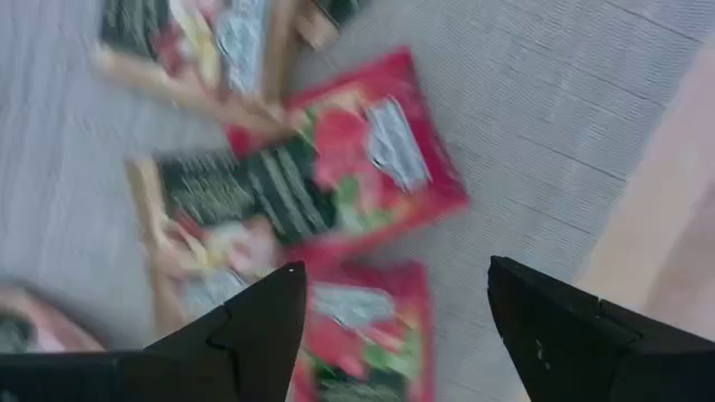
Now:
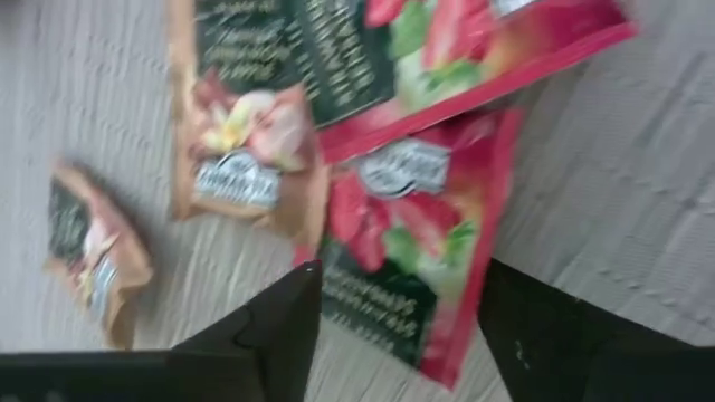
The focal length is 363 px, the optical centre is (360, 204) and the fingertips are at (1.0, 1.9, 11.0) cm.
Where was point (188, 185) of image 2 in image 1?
[173, 301]
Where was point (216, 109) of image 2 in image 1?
[193, 242]
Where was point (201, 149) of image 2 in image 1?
[183, 273]
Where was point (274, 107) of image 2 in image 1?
[248, 238]
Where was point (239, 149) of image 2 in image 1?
[220, 269]
